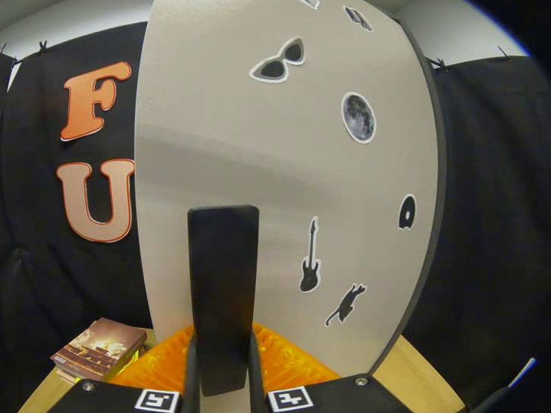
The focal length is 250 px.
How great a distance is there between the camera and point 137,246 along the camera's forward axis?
0.67 metres

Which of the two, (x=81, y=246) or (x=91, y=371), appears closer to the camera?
(x=91, y=371)

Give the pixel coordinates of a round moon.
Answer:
(358, 117)

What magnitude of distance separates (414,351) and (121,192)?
3.655 ft

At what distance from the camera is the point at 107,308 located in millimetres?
697

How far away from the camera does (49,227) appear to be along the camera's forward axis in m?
0.61

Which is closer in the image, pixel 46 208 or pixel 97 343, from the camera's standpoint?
pixel 97 343

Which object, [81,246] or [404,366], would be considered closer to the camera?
[404,366]

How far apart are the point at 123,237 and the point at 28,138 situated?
0.59 meters

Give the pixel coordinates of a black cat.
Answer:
(346, 305)

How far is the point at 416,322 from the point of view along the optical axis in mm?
962

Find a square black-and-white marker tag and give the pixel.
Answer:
(155, 401)

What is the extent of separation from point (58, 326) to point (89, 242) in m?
0.52

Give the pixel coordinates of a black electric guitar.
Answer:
(309, 263)

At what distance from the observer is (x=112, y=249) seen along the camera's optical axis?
2.169 ft

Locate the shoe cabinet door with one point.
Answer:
(280, 167)

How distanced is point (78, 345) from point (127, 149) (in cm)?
65.7

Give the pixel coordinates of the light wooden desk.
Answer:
(417, 385)

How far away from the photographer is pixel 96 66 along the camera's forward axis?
0.58 meters

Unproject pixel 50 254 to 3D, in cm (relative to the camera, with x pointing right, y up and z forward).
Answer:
(-80.6, -19.2, 62.2)

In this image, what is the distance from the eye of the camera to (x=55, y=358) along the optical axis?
0.31 m

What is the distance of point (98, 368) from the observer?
351 mm

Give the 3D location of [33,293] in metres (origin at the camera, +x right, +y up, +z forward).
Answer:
(-0.920, -0.381, 0.571)
